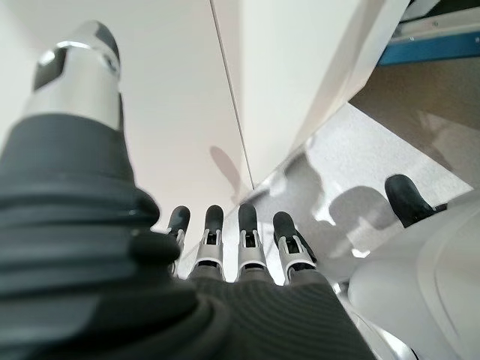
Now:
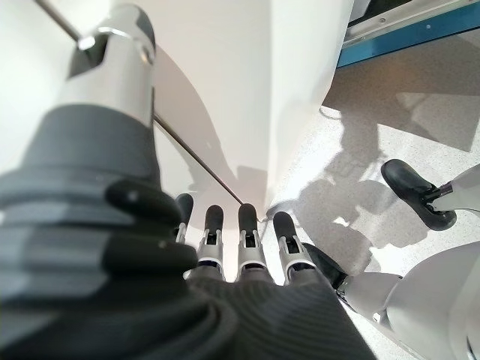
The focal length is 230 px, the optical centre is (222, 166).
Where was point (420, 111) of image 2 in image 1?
[444, 137]
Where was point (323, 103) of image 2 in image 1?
[351, 102]
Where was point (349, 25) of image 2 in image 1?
[402, 23]
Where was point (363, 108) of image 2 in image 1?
[389, 118]
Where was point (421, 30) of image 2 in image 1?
[469, 42]
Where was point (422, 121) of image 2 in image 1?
[442, 148]
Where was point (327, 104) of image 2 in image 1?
[355, 103]
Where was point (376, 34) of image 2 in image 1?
[425, 37]
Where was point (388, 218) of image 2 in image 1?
[376, 226]
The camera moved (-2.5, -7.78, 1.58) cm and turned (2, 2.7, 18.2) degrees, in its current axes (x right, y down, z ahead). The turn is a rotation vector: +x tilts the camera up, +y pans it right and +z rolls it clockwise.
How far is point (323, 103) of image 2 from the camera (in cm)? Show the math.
Match in image 1: (351, 102)
Lens distortion: small
Corrected for the turn = (351, 102) rotated by (-2, -2.7, -18.2) degrees = (312, 78)
Shift in y = 78 − 103 = -25 px
Pixels from centre = 78 − 166 = -88 px
Depth = (focal length × move down − pixels from centre × move ahead) ÷ shift = (230 × (-7.78) − (-88) × 1.58) ÷ (-25) = (-1789.4 − (-139.04)) ÷ (-25) = -1650.36 ÷ (-25) = 66.0 cm
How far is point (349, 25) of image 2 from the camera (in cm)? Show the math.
Match in image 1: (402, 23)
Lens distortion: small
Corrected for the turn = (402, 23) rotated by (-2, -2.7, -18.2) degrees = (333, -7)
Shift in y = -7 − 25 = -32 px
Pixels from centre = -7 − 166 = -173 px
Depth = (focal length × move down − pixels from centre × move ahead) ÷ shift = (230 × (-7.78) − (-173) × 1.58) ÷ (-32) = (-1789.4 − (-273.34)) ÷ (-32) = -1516.06 ÷ (-32) = 47.4 cm
